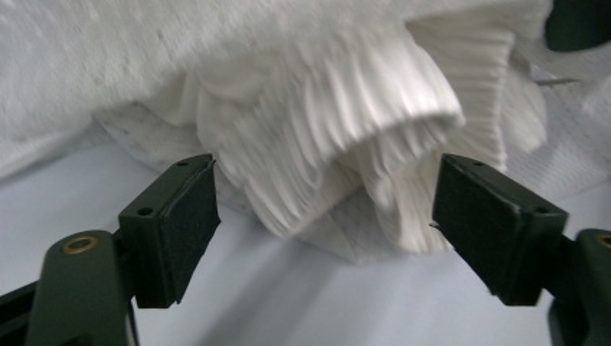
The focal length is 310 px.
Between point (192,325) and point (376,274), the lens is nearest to point (192,325).
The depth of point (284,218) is 10 centimetres.
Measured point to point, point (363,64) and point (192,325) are 10 centimetres apart.
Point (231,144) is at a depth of 10 centimetres.
